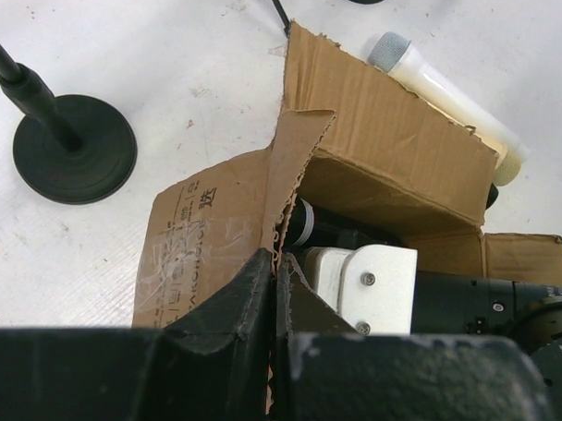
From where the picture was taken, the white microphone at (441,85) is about 46.8 cm away.
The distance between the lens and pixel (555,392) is 13.2 cm.
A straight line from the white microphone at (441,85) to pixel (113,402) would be 50.9 cm long.
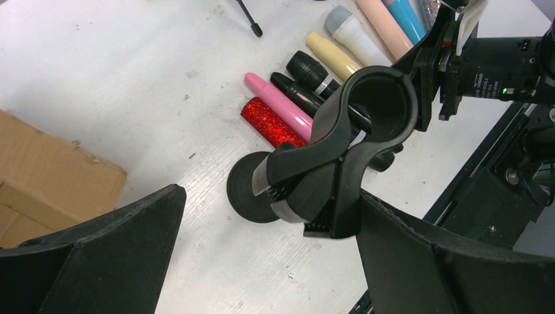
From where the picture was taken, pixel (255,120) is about 42.4 cm away.
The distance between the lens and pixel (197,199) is 42.6 cm.
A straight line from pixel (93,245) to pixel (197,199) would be 35.7 cm long.
